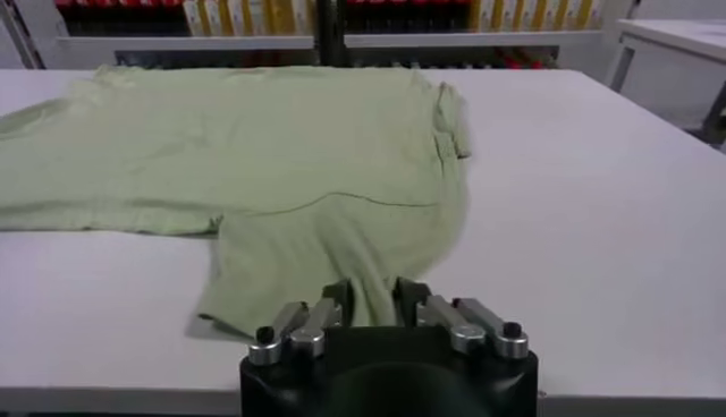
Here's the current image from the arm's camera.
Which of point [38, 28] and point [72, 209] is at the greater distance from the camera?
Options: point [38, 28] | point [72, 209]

point [38, 28]

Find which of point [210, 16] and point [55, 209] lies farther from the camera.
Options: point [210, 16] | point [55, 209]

point [210, 16]

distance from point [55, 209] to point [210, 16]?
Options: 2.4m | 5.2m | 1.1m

1.1m

